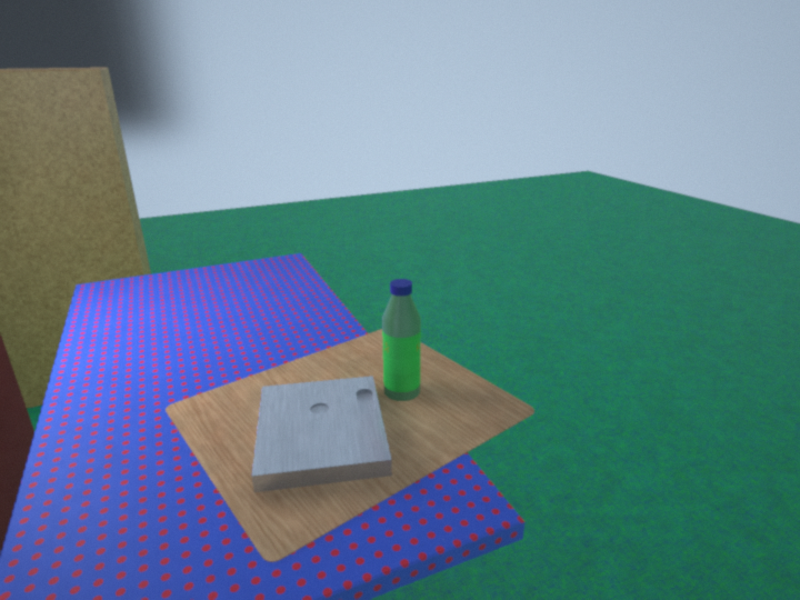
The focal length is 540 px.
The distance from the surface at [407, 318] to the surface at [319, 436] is 189 millimetres.
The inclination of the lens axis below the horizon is 24 deg.
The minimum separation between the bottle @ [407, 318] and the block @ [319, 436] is 14 millimetres.
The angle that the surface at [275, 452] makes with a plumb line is 90 deg.
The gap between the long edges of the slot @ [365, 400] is 23 millimetres.
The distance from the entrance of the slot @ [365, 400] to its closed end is 7 millimetres.
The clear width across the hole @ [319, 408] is 25 millimetres.
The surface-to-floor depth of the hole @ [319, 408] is 4 millimetres.
